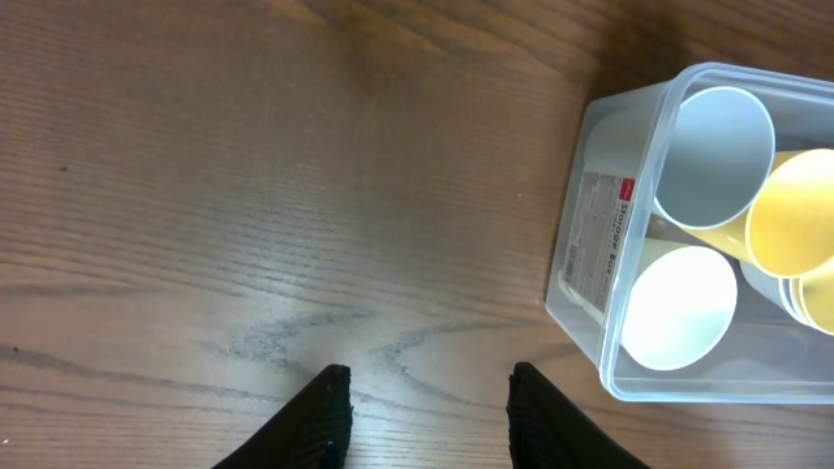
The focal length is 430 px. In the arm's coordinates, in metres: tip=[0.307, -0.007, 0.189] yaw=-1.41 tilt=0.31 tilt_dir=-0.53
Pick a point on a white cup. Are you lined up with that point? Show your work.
White cup: at (684, 291)
Spot straight below the gripper: (360, 222)
Error right in the picture: about 0.179 m
Error up in the picture: about -0.029 m
Picture right, in the arm's axes = (cos(yaw), sin(yaw)) = (cos(-1.41), sin(-1.41)) = (0.160, -0.987)
Picture up, in the arm's axes = (-sin(yaw), cos(yaw)) = (0.987, 0.160)
Move = error right * picture right + error up * picture up = 0.179 * (0.160, -0.987) + (-0.029) * (0.987, 0.160) = (0.000, -0.181) m
New position = tip + move = (0.307, -0.007) + (0.000, -0.181) = (0.307, -0.188) m
Distance to move = sqrt(0.000^2 + (-0.181)^2) = 0.181 m
Lined up (within 0.02 m)? 0.181 >= 0.02, so no
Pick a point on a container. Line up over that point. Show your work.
Container: at (765, 365)
Spot straight below the gripper: (360, 222)
Error right in the picture: about 0.370 m
Error up in the picture: about -0.145 m
Picture right, in the arm's axes = (cos(yaw), sin(yaw)) = (cos(-1.41), sin(-1.41)) = (0.160, -0.987)
Picture up, in the arm's axes = (-sin(yaw), cos(yaw)) = (0.987, 0.160)
Move = error right * picture right + error up * picture up = 0.370 * (0.160, -0.987) + (-0.145) * (0.987, 0.160) = (-0.084, -0.388) m
New position = tip + move = (0.307, -0.007) + (-0.084, -0.388) = (0.223, -0.395) m
Distance to move = sqrt((-0.084)^2 + (-0.388)^2) = 0.397 m
Lined up already (within 0.02 m)? 0.397 >= 0.02, so no
